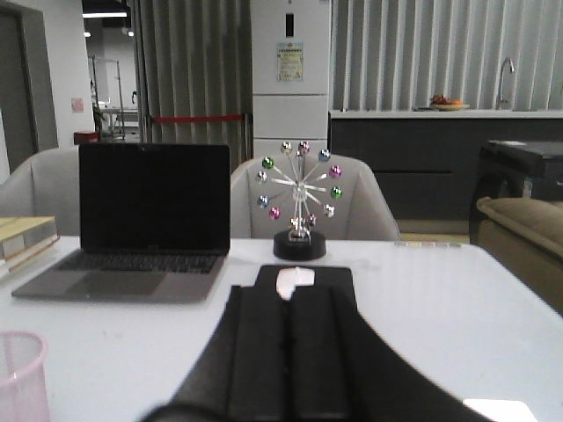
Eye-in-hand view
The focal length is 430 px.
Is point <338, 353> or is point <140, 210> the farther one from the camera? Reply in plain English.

Point <140, 210>, it's more distant.

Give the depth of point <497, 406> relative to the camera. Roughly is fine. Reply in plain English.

Roughly 43 centimeters from the viewpoint.

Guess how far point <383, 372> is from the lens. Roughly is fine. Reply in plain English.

I'd estimate 8 centimeters.

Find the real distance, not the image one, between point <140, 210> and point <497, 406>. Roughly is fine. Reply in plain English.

Close to 67 centimeters.

